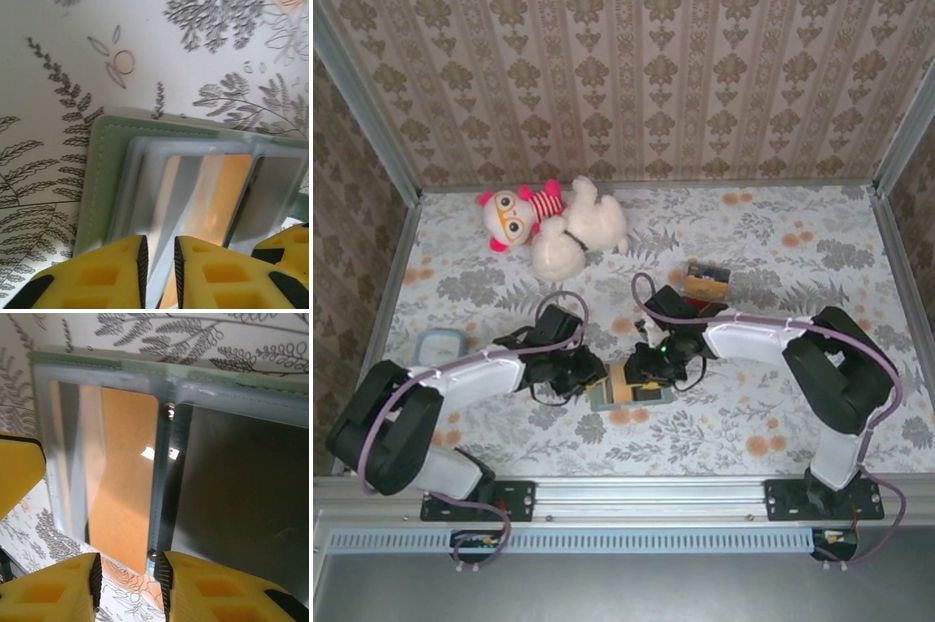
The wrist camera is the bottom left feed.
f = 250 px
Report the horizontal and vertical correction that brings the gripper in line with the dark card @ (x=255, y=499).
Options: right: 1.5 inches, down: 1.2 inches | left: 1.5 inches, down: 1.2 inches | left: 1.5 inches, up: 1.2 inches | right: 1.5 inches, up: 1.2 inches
right: 1.5 inches, up: 1.2 inches
